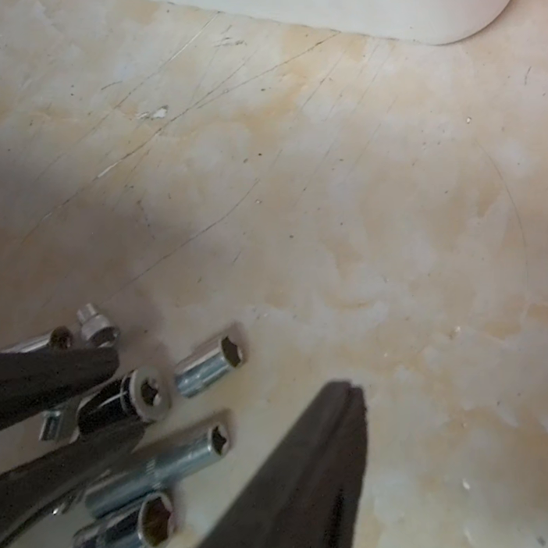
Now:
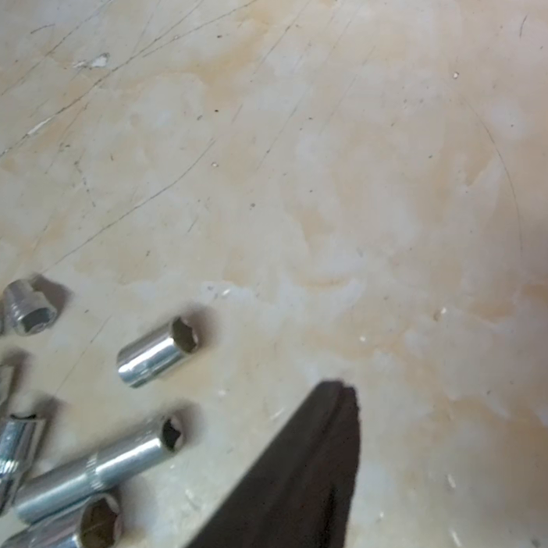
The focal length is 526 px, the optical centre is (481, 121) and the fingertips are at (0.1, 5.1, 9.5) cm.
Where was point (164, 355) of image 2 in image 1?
[213, 369]
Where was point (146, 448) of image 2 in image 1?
[199, 453]
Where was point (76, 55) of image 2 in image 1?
[139, 108]
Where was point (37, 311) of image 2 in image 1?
[103, 330]
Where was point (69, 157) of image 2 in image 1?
[133, 196]
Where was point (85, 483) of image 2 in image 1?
[144, 483]
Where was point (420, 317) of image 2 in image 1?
[437, 335]
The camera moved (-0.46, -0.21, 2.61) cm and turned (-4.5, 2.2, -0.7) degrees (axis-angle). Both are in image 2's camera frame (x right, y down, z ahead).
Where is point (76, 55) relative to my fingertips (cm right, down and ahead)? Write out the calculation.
Same point in image 1: (139, 108)
Lens distortion: small
Corrected for the turn = (139, 108) rotated by (4.5, -2.2, 0.7) degrees = (108, 61)
Shift in x = 108 - 76 = 32 px
Pixels from centre = 108 - 481 = -373 px
Depth = (focal length * move right - pixels from centre * move ahead) / shift = (526 * (-0.46) - (-373) * 2.61) / 32 = (-241.96 - (-973.53)) / 32 = 731.57 / 32 = 22.9 cm
Right of the camera ≈ -17.8 cm
Down from the camera ≈ -2.7 cm
From the fingertips = (right, down, depth) - fingertips = (-17.8, -2.7, 22.9) - (0.1, 5.1, 9.5) = (-17.9, -7.8, 13.4) cm
Would closing now pinch that exact spot? no
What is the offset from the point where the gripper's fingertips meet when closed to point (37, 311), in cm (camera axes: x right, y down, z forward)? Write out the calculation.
Same point in image 1: (103, 330)
Lens distortion: small
Corrected for the turn = (103, 330) rotated by (4.5, -2.2, 0.7) degrees = (80, 284)
Shift in x = 80 - 37 = 43 px
Pixels from centre = 80 - 481 = -401 px
Depth = (focal length * move right - pixels from centre * move ahead) / shift = (526 * (-0.46) - (-401) * 2.61) / 43 = (-241.96 - (-1046.61)) / 43 = 804.65 / 43 = 18.7 cm
Right of the camera ≈ -15.9 cm
Down from the camera ≈ 6.4 cm
From the fingertips = (right, down, depth) - fingertips = (-15.9, 6.4, 18.7) - (0.1, 5.1, 9.5) = (-16.0, 1.3, 9.2) cm
Would closing now pinch that exact spot? no
